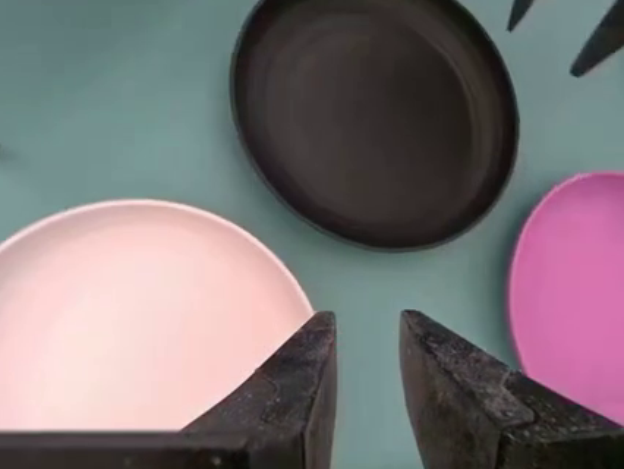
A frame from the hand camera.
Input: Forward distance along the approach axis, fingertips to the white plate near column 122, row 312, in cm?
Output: Approx. 12.8 centimetres.
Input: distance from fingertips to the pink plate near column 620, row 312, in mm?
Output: Approx. 314 millimetres.
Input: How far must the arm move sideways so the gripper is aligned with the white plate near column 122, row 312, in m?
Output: Left: 0.119 metres.
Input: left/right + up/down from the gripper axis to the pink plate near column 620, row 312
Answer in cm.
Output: Right: 20.5 centimetres, down: 10.5 centimetres.
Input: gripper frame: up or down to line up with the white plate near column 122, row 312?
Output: Down.
